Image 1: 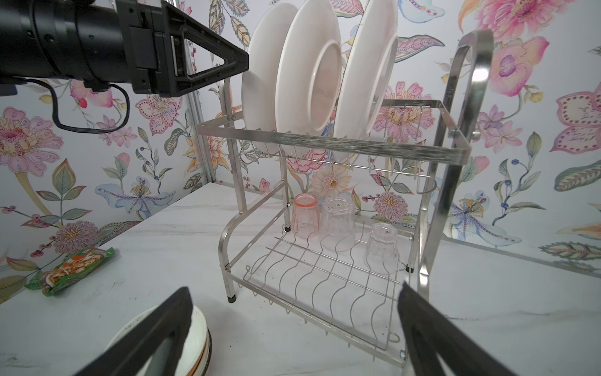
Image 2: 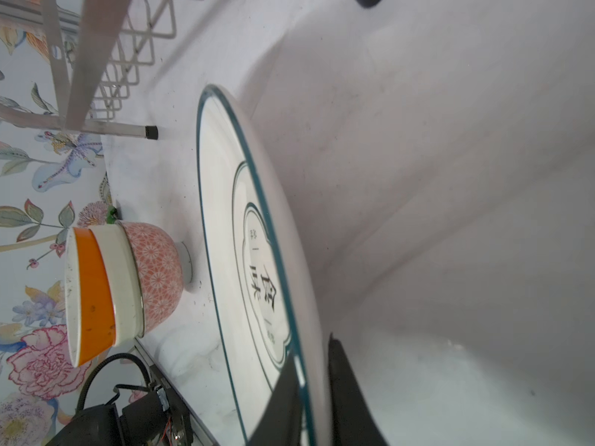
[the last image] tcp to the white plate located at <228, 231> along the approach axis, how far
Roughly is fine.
Moving straight along its axis, the tool tip reaches the level of the white plate located at <228, 231> after 10 cm.

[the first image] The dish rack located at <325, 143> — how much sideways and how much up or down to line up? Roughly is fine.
To face the dish rack located at <325, 143> head-on, the hand should translate 3 cm right and 2 cm up.

